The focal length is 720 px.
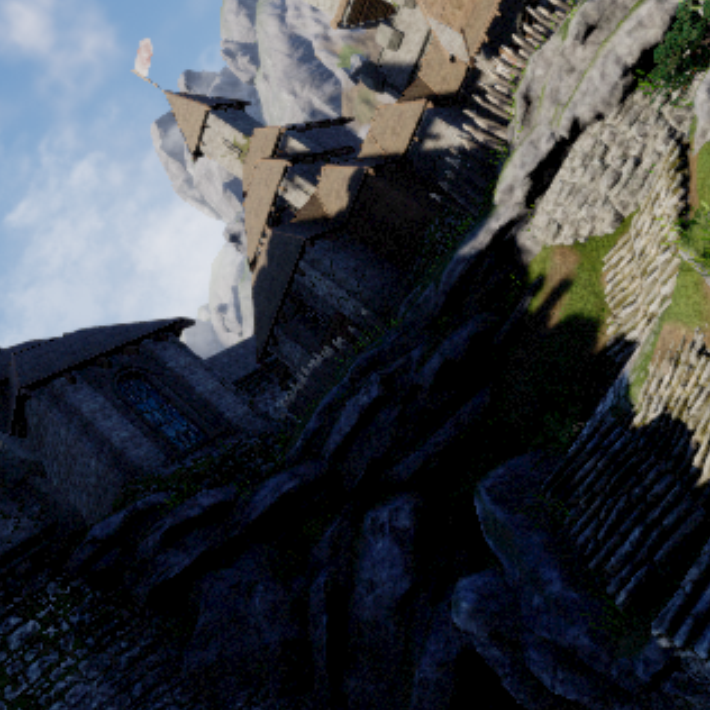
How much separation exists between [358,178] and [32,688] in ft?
71.6

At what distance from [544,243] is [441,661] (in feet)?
39.7

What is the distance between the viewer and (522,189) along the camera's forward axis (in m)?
22.0

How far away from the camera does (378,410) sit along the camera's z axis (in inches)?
854

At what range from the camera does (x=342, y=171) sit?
107ft

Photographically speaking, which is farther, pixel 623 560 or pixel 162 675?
pixel 162 675

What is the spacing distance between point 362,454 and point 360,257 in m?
12.5

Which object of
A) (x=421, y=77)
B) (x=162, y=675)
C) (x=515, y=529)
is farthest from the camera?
(x=421, y=77)

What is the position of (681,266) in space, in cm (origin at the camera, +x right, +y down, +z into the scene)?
(653, -185, 1408)

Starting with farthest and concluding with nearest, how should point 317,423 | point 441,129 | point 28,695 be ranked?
point 441,129 > point 317,423 > point 28,695

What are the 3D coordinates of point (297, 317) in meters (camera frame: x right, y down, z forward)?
(-2.54, -1.92, 32.76)

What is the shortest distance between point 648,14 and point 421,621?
16826 mm

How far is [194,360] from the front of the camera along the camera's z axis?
27.6m

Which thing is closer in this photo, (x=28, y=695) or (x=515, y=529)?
(x=515, y=529)

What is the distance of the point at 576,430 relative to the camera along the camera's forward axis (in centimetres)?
1853

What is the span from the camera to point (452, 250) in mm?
25566

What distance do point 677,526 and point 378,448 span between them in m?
10.0

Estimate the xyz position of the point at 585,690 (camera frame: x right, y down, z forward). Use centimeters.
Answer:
(423, 596, 1409)

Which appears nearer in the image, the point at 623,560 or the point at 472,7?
the point at 623,560

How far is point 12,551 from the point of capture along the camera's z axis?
19.6 meters

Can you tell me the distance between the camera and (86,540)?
2009 cm

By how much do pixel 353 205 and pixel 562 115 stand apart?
1293 cm

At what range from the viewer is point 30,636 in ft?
61.2
